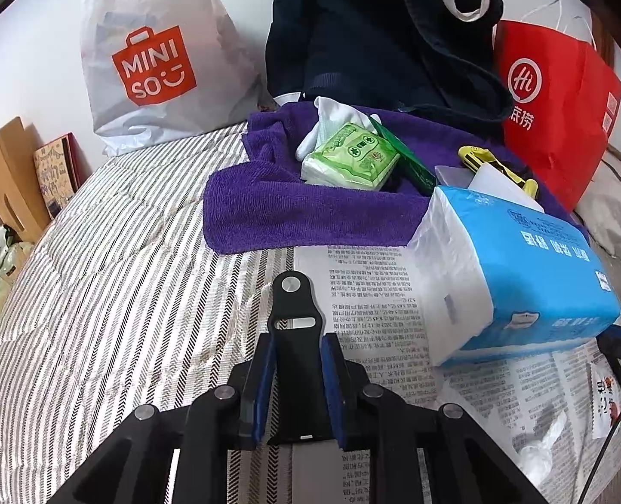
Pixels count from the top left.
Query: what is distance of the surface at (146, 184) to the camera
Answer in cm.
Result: 22.6 centimetres.
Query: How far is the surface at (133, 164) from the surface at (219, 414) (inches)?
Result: 12.4 inches.
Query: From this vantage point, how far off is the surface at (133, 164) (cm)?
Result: 25.9 centimetres.
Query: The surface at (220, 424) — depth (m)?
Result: 0.061 metres.
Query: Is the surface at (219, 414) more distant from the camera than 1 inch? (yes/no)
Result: Yes.
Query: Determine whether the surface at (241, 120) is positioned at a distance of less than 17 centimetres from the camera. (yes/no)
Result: No.
